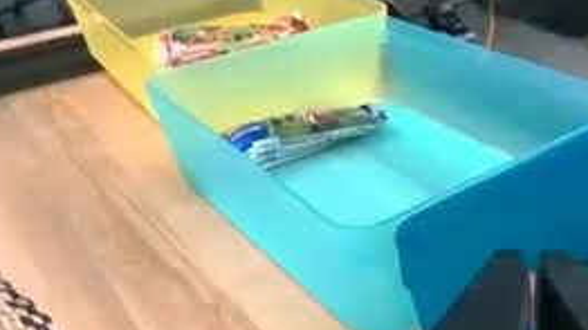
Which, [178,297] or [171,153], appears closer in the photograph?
[178,297]

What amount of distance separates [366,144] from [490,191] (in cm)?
20.5

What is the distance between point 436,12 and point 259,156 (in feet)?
8.994

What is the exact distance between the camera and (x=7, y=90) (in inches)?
26.86

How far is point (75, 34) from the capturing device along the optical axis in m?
0.757

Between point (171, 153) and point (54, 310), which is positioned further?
point (171, 153)

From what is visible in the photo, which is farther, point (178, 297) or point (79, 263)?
point (79, 263)

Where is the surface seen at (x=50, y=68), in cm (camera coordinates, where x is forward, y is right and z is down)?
(69.1, -20.5, -8.4)

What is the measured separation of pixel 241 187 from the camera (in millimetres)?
399

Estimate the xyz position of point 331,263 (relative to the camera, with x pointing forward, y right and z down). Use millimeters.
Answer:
(327, 18, 44)

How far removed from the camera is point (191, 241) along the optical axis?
0.432 m

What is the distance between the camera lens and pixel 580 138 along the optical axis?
33.8 cm

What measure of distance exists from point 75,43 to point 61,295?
1.284 ft

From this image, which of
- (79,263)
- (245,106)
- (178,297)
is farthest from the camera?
(245,106)

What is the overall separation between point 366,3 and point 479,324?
54.8 cm

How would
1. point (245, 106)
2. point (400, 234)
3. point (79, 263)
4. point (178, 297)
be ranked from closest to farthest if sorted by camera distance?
point (400, 234) → point (178, 297) → point (79, 263) → point (245, 106)

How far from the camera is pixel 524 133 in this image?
1.493 feet

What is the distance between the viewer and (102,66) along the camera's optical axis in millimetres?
708

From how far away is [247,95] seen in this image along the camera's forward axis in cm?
53.0

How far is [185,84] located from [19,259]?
0.145 m

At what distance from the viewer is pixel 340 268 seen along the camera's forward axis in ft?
1.057

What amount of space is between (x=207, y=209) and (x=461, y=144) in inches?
6.81

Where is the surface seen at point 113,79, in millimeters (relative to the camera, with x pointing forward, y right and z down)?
(685, -152, -75)
